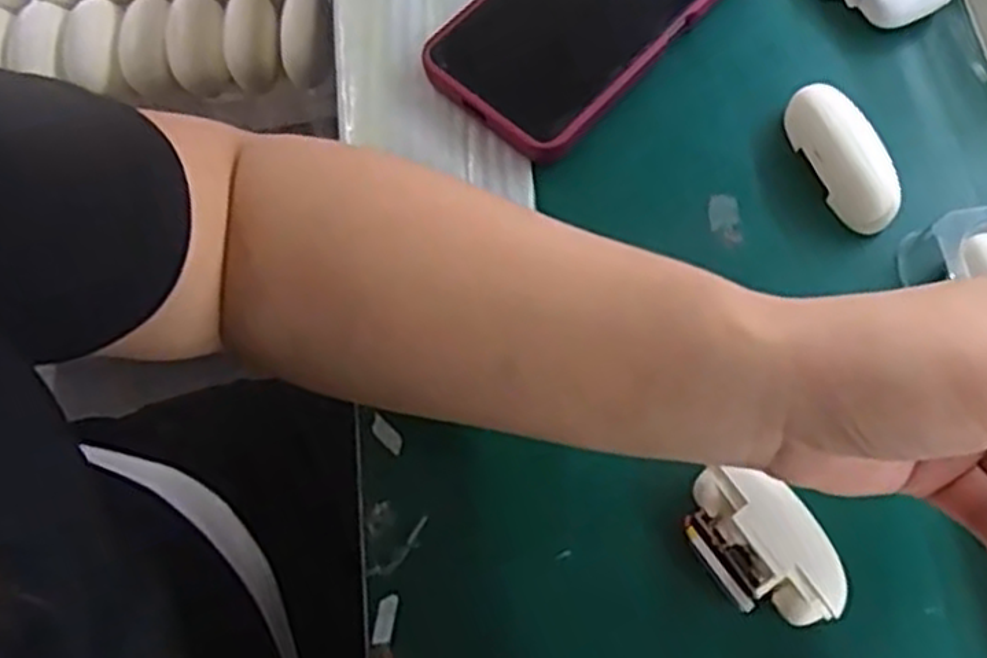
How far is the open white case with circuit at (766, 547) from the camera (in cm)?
32.7
